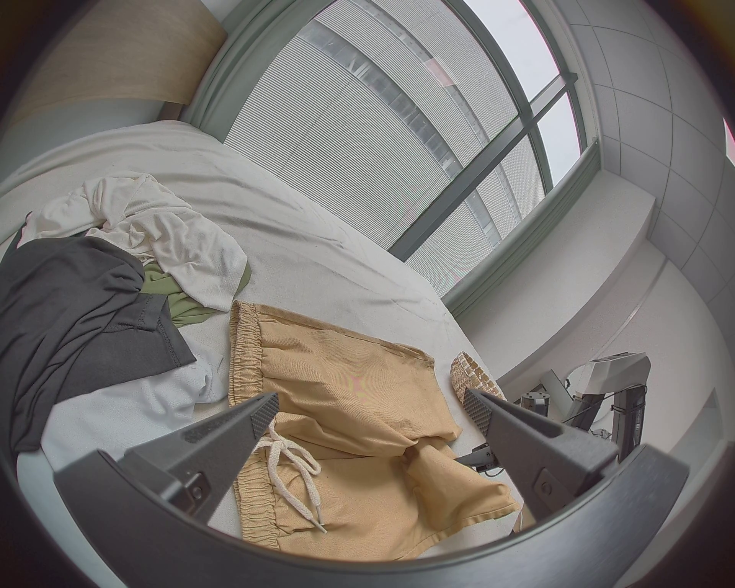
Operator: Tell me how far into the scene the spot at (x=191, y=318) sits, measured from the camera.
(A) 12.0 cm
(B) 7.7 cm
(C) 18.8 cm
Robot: C
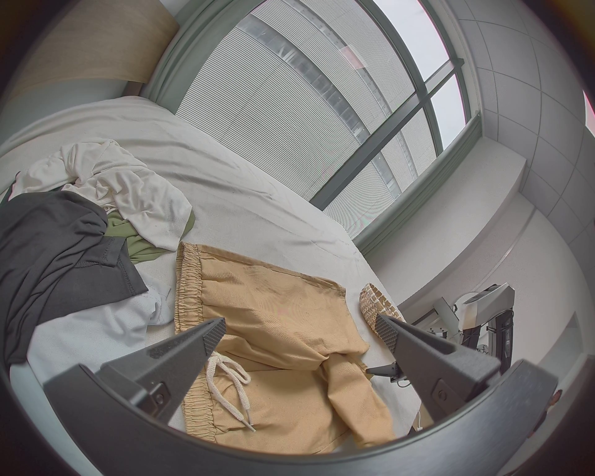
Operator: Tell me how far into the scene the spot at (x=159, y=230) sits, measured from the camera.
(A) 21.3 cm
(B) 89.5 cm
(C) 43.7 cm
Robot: A
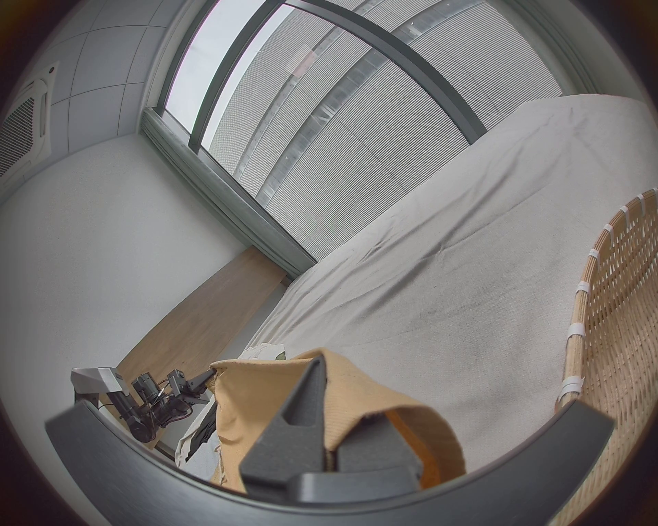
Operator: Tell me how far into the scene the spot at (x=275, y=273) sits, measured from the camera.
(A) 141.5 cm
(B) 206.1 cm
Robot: A
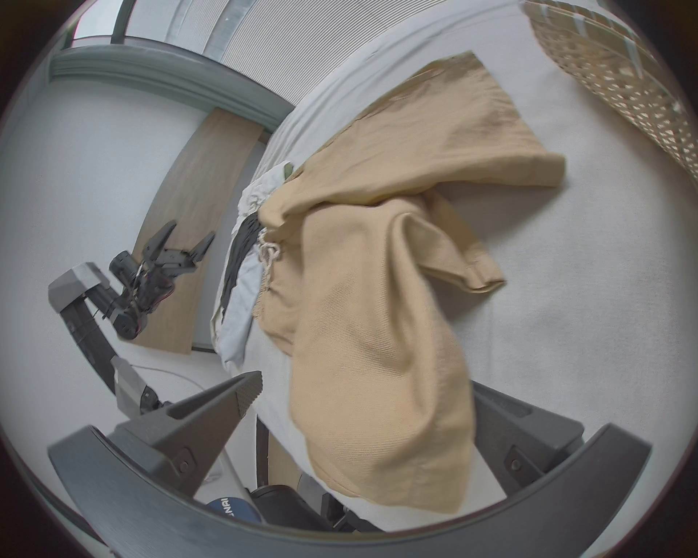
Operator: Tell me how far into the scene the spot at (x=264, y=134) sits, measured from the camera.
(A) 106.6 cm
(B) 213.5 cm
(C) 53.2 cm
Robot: A
